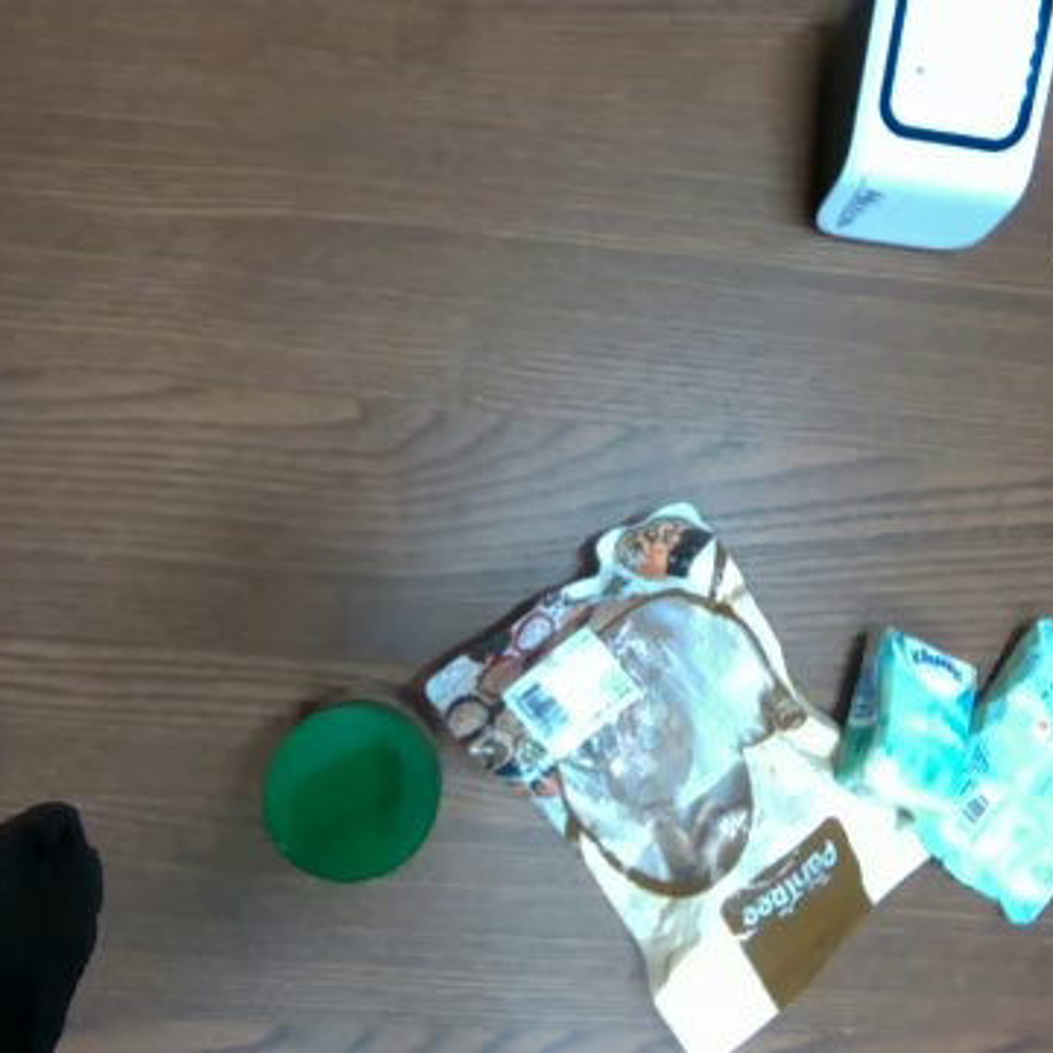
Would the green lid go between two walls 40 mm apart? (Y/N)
N
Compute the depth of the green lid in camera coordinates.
Around 357 mm
